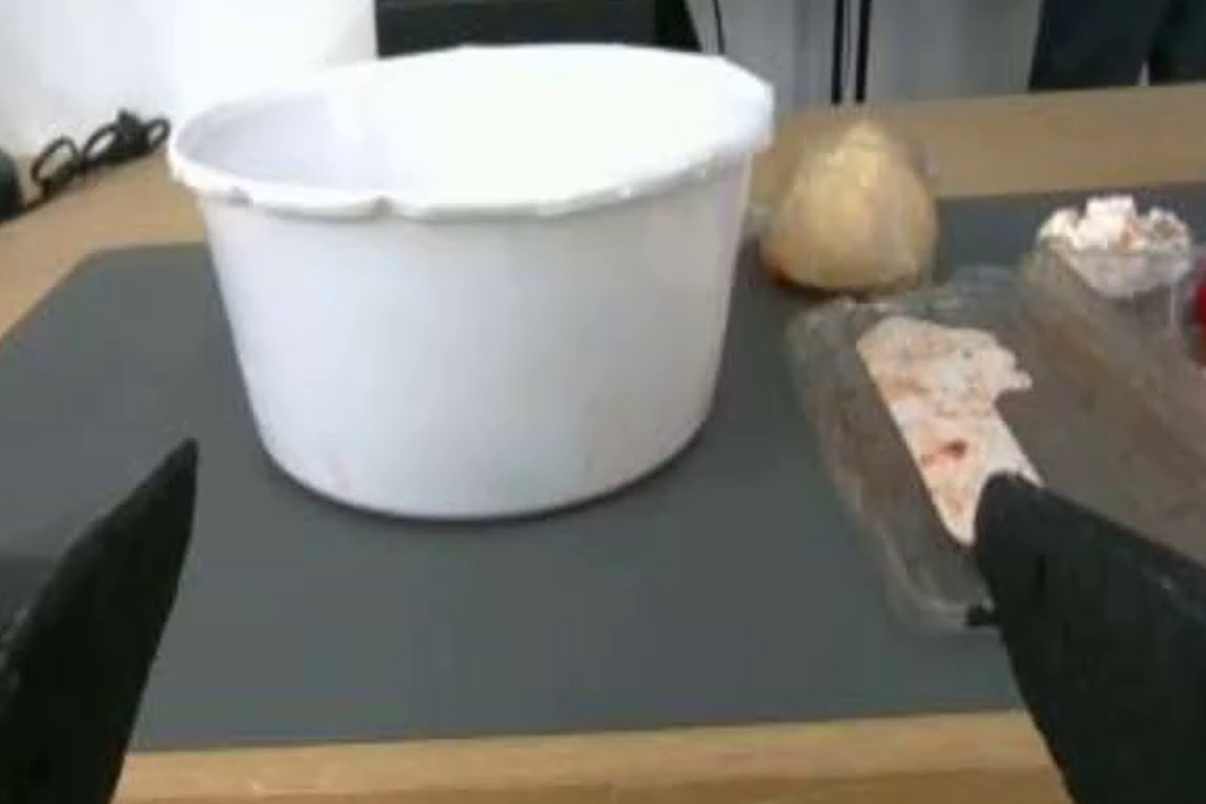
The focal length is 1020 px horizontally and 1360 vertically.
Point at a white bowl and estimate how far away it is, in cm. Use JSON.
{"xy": [474, 246], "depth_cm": 29.8}
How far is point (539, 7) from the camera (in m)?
0.72
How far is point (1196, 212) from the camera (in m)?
0.55
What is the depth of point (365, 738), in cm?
27.4
